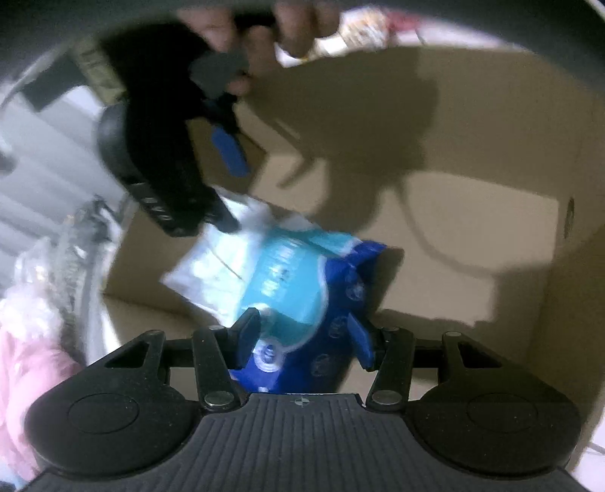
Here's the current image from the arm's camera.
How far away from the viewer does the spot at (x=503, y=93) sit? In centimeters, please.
10 centimeters
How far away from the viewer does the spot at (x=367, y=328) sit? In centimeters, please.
12 centimeters
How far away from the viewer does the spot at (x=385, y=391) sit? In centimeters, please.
6 centimeters
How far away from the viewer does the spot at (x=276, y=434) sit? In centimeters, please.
5 centimeters
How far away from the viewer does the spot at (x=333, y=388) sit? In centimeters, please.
16 centimeters
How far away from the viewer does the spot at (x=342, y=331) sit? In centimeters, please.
15 centimeters
